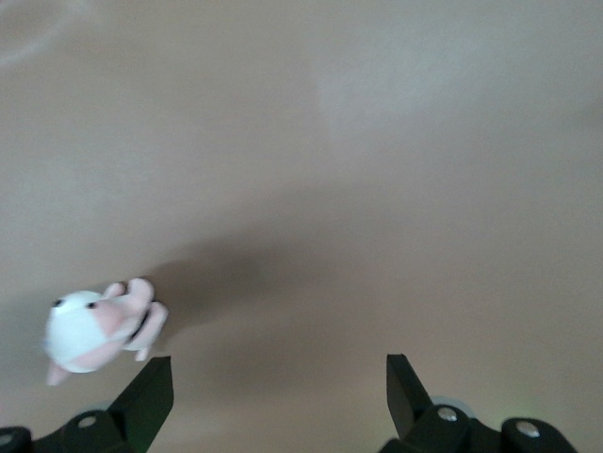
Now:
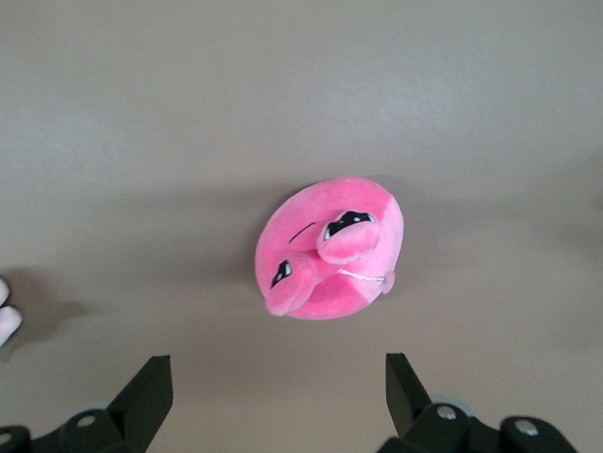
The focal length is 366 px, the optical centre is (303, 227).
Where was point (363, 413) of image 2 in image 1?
[485, 335]
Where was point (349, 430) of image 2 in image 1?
[474, 354]
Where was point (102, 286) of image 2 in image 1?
[230, 268]
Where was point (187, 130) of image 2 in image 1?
[281, 112]
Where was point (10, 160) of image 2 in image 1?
[136, 176]
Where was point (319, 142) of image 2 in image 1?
[401, 93]
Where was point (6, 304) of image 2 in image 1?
[152, 301]
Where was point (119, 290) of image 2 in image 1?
[245, 268]
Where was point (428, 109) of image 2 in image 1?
[496, 39]
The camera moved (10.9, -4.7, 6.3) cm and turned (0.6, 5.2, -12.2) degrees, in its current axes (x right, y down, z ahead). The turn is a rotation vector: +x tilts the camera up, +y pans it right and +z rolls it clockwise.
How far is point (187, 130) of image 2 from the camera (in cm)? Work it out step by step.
Match in image 1: (281, 112)
Lens distortion: small
Without the rotation = (281, 112) rotated by (-0.6, -5.2, 12.2) degrees = (272, 110)
Shift in x = 272 - 187 = 85 px
Pixels from centre = 272 - 303 = -31 px
Depth = (focal length * move right - pixels from centre * move ahead) / shift = (366 * 10.9 - (-31) * 6.3) / 85 = (3989.4 - (-195.3)) / 85 = 4184.7 / 85 = 49.2 cm
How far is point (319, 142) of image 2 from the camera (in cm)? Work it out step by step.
Match in image 1: (401, 93)
Lens distortion: small
Without the rotation = (401, 93) rotated by (-0.6, -5.2, 12.2) degrees = (391, 120)
Shift in x = 391 - 319 = 72 px
Pixels from centre = 391 - 303 = 88 px
Depth = (focal length * move right - pixels from centre * move ahead) / shift = (366 * 10.9 - 88 * 6.3) / 72 = (3989.4 - 554.4) / 72 = 3435 / 72 = 47.7 cm
